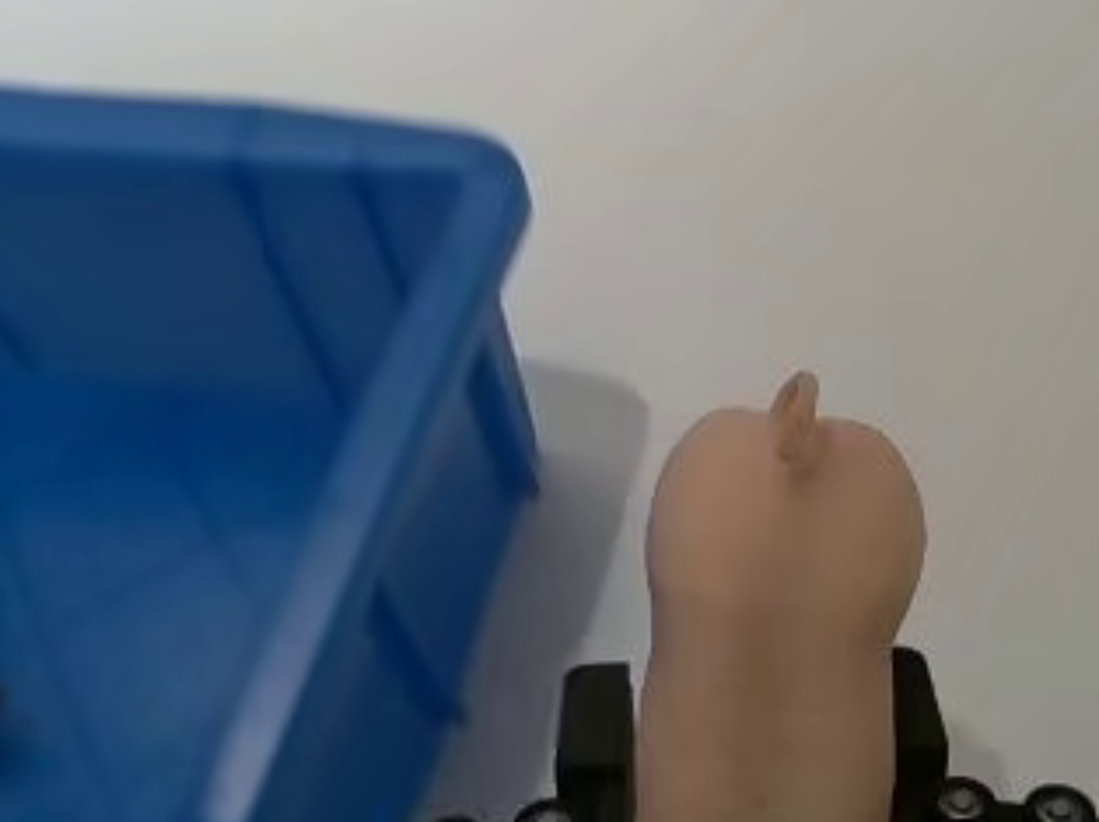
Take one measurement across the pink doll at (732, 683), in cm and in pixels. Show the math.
Actual size ≈ 2.6 cm
Opposite edges: (645, 679), (886, 691)
Apparent size = sqrt((886 - 645)^2 + (691 - 679)^2) = 241 px
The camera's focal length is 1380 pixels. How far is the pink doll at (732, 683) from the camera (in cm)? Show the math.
Depth = focal length * actual size / apparent size = 1380 * 2.6 / 241 = 14.9 cm
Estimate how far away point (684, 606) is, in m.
0.15
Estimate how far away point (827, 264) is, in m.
0.30
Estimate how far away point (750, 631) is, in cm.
14.5
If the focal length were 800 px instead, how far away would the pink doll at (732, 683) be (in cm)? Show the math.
Depth = focal length * actual size / apparent size = 800 * 2.6 / 241 = 8.6 cm
